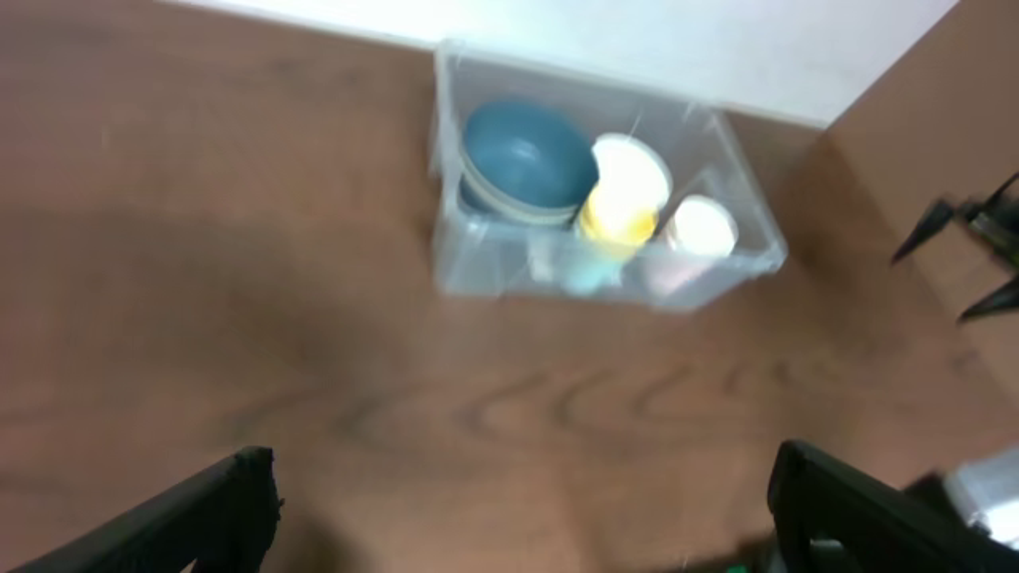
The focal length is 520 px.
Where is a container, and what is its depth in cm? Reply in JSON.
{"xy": [497, 255], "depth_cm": 49.2}
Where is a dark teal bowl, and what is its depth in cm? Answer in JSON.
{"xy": [529, 158], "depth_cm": 64.6}
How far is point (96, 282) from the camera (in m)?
0.44
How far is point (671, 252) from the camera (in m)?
0.53
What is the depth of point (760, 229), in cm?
59.8
